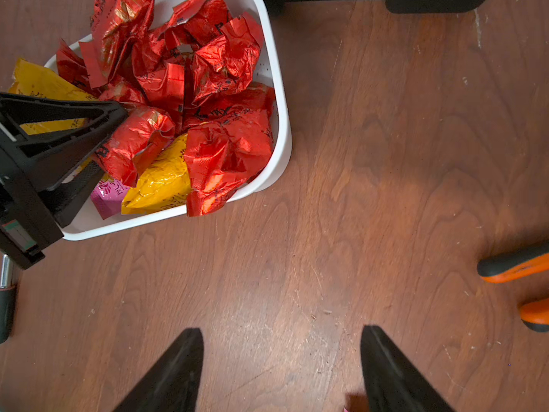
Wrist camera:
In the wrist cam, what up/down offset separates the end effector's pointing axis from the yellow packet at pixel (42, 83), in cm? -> Up by 7.2 cm.
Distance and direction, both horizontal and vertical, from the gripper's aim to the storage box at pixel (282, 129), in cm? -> Left by 0.3 cm, up by 4.8 cm.
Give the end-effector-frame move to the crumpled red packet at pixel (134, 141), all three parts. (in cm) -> Left by 10.7 cm, up by 3.9 cm, forward by 11.6 cm.
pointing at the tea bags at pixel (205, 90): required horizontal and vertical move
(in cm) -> Left by 6.3 cm, up by 6.7 cm.
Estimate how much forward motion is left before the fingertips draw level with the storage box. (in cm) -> 11.1 cm.
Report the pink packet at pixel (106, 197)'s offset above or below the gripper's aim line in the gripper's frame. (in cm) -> Down by 2.8 cm.
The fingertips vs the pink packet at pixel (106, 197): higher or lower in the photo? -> Lower.
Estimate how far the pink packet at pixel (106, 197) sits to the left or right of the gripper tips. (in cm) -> Left by 18.0 cm.
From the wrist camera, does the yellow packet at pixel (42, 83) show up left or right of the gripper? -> Left.
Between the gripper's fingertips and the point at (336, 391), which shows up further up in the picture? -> The gripper's fingertips.
